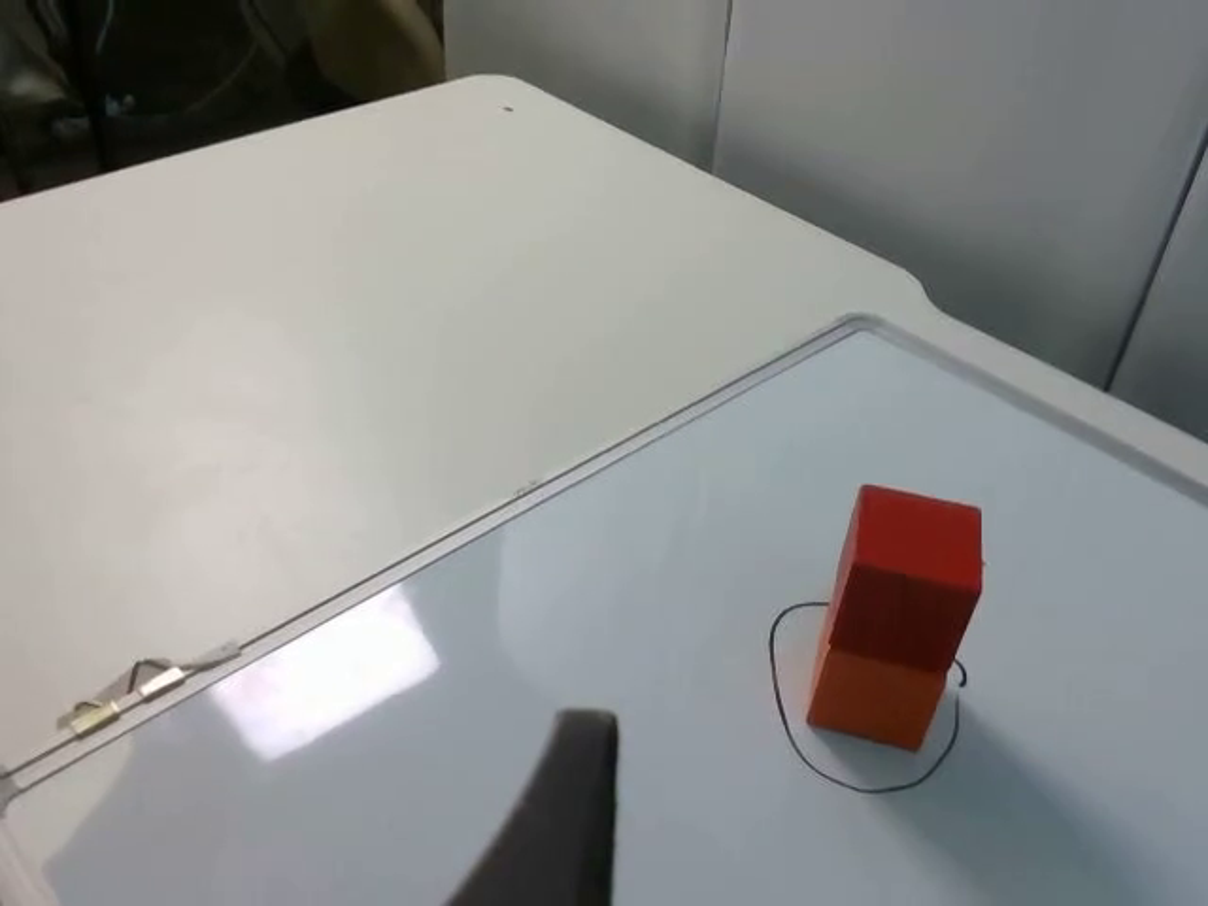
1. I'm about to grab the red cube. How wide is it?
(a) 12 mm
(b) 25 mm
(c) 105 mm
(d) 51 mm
d
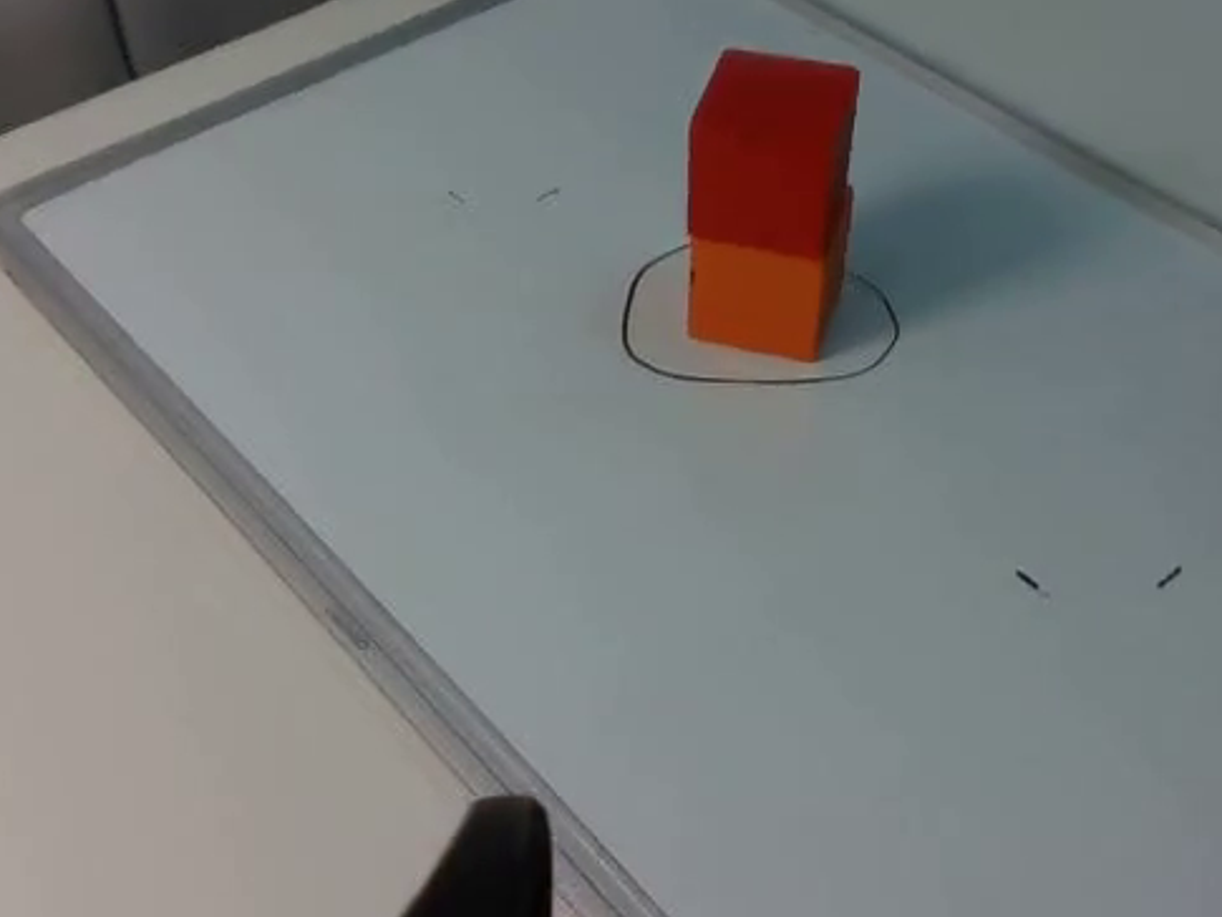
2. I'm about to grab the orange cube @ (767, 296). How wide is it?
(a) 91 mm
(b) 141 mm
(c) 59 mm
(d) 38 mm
c
